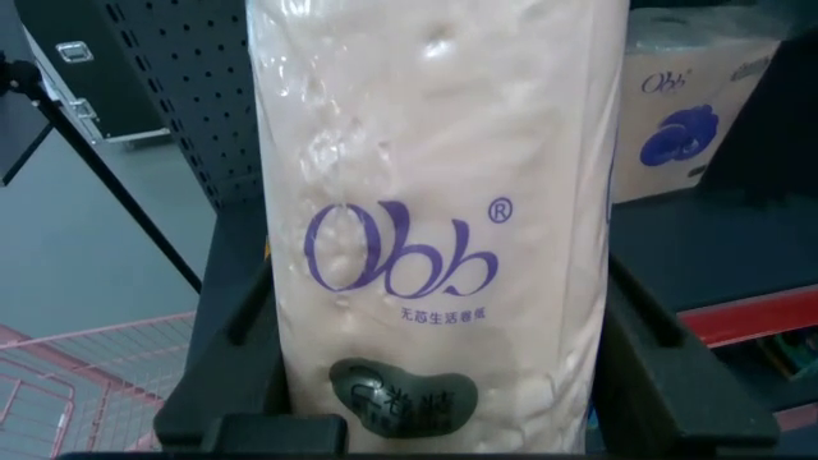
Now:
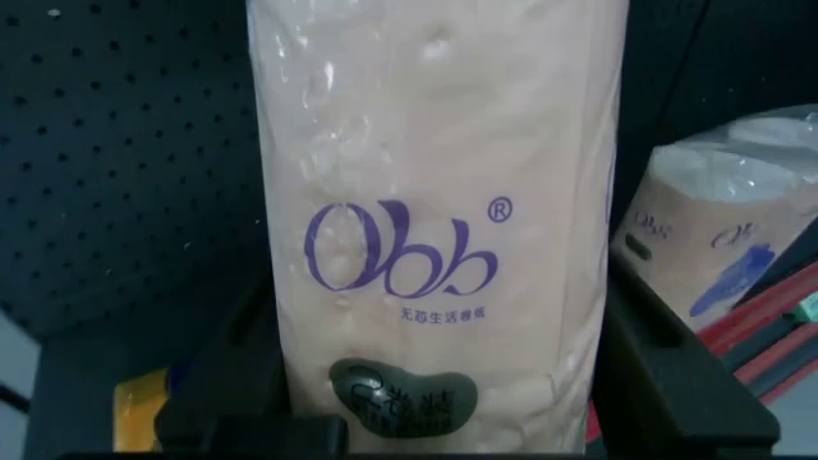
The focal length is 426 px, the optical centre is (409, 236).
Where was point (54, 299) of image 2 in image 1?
[231, 171]
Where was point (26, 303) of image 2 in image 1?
[214, 170]
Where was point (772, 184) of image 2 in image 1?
out of view
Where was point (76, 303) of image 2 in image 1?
[244, 177]
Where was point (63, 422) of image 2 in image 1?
[229, 257]
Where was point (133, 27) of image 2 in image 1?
out of view
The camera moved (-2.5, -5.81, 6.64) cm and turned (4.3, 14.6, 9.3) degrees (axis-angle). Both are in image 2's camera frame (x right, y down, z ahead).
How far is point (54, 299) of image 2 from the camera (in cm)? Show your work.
Match in image 1: (231, 171)
Lens distortion: small
Without the rotation = (231, 171) rotated by (-4.3, -14.6, -9.3) degrees = (80, 239)
Parallax in y = 239 - 299 = -60 px
Pixels from centre = 239 - 236 = 3 px
Depth = (focal length · move down - pixels from centre · move ahead) / parallax = (426 · (-5.81) - 3 · 6.64) / (-60) = (-2475.06 - 19.92) / (-60) = -2494.98 / (-60) = 41.6 cm
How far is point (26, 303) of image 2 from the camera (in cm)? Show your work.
Match in image 1: (214, 170)
Lens distortion: small
Without the rotation = (214, 170) rotated by (-4.3, -14.6, -9.3) degrees = (57, 241)
Parallax in y = 241 - 303 = -62 px
Pixels from centre = 241 - 236 = 5 px
Depth = (focal length · move down - pixels from centre · move ahead) / parallax = (426 · (-5.81) - 5 · 6.64) / (-62) = (-2475.06 - 33.2) / (-62) = -2508.26 / (-62) = 40.5 cm
